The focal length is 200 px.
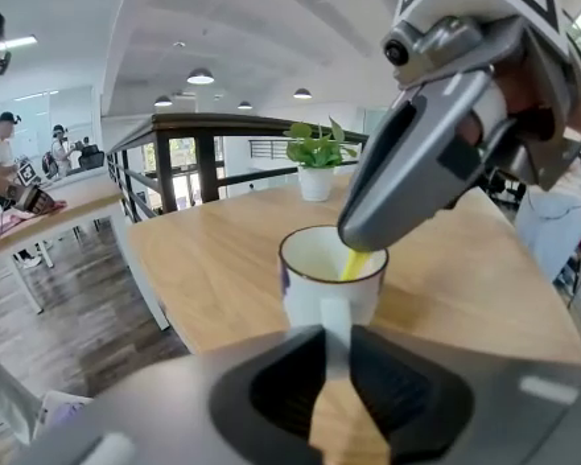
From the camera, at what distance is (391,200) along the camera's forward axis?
8.3cm

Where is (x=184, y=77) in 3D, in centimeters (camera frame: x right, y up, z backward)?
(-325.8, 434.8, -472.1)

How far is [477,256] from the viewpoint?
0.886 ft

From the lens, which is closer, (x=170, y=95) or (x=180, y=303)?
(x=180, y=303)

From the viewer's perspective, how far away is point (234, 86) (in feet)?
18.83

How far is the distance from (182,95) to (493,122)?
7027 millimetres

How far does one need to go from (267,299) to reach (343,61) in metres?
6.67

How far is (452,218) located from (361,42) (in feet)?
18.37

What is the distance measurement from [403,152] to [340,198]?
539 mm

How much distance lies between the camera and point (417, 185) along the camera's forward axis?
7.6 centimetres

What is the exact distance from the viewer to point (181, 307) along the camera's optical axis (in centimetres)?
21.4

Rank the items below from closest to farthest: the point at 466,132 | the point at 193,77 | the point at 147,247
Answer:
the point at 466,132 < the point at 147,247 < the point at 193,77

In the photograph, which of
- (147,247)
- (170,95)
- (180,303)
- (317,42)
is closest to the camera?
(180,303)

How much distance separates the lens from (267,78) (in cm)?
555.8

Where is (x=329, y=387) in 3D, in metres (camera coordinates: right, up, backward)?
(0.025, -0.123, -0.133)

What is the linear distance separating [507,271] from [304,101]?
6947mm

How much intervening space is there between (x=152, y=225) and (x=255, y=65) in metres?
6.38

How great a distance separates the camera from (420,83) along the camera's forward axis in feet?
0.28

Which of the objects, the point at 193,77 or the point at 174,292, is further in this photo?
the point at 193,77

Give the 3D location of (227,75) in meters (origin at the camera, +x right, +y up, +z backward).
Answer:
(-2.075, 4.617, -5.099)

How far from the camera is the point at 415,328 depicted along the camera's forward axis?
0.17 metres

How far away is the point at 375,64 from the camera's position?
4111 mm

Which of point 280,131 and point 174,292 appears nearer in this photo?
point 174,292
